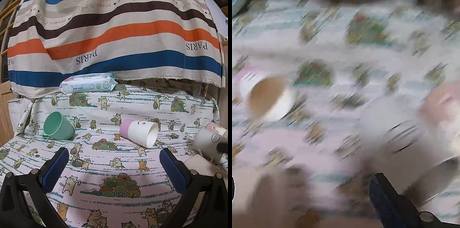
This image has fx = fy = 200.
Operator: the camera and the beige cup at pixel 397,140 more than 4 in apart?
Robot: yes
Operator: Hey, which is nearer the camera, pixel 312,226 or pixel 257,6?
Robot: pixel 312,226
Operator: Give me the range from the camera to pixel 444,62.
Robot: approx. 13.9 in
Operator: Order pixel 342,27 and pixel 387,153 by distance to the camera: which is closest?
Robot: pixel 387,153
Operator: 8.7 in: is pixel 272,32 farther than that from the camera?
Robot: yes
Operator: Work out how far pixel 334,212 is from the camera's viewpoint.
Robot: approx. 7.5 in
Operator: So how far is pixel 312,226 from the beige cup at pixel 397,140?
Robot: approx. 4.6 in
Operator: Measure how far pixel 257,6 and pixel 387,153 are from each other.
Robot: approx. 16.2 in
